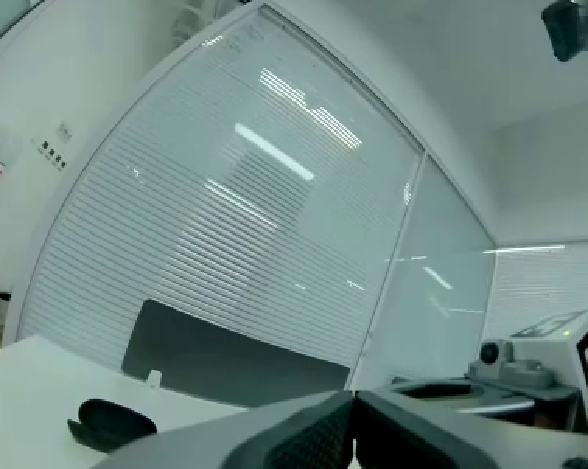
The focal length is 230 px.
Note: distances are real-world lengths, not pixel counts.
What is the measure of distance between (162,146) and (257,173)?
11.61 inches

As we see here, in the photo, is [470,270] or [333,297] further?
[470,270]

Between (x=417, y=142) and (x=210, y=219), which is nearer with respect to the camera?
(x=210, y=219)

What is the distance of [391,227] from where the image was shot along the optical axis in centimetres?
94.8

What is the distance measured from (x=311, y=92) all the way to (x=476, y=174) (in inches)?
48.56

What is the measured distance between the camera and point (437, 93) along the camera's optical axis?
127.3cm

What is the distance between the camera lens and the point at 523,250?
1.165 meters

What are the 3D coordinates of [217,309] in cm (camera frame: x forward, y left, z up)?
(65.0, 22.4, -20.6)

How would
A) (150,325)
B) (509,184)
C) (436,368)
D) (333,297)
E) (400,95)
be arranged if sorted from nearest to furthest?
(150,325), (333,297), (436,368), (400,95), (509,184)

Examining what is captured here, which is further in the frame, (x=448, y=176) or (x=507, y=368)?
(x=448, y=176)

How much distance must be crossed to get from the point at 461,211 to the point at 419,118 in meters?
0.600

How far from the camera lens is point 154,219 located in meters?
0.642

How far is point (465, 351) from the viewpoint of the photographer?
3.408 ft

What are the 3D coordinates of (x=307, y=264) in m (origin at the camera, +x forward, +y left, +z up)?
(0.778, -0.042, -0.100)

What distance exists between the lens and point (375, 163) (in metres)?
0.974

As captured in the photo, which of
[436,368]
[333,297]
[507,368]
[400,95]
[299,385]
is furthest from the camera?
[400,95]

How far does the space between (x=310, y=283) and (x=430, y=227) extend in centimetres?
71.3

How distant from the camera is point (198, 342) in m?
0.594

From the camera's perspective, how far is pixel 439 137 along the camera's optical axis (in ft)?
3.879

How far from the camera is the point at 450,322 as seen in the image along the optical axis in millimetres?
1016

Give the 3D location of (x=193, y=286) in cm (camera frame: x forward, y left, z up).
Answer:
(64.3, 28.2, -13.6)

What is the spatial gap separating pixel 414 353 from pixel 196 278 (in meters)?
0.949

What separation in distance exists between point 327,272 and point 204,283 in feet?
1.292
